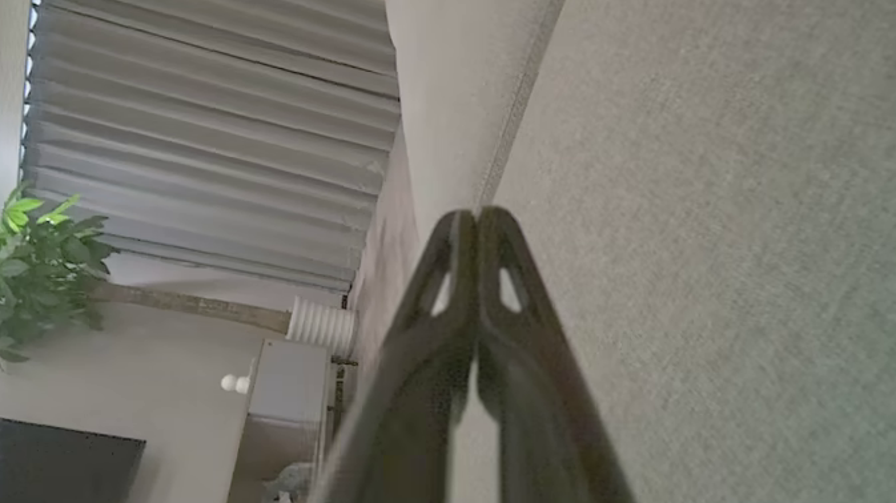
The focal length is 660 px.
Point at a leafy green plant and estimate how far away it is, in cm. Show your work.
Location: (29, 273)
Endpoints: (15, 363), (47, 203)
Size in pixels = sqrt((47 - 15)^2 + (363 - 203)^2) = 163 px
Real size: about 77.6 cm
Distance = focal length * real size / size in pixels = 660 * 77.6 / 163 = 314.2 cm
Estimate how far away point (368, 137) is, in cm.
396.1
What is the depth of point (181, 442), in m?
2.932
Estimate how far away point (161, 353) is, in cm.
337.3
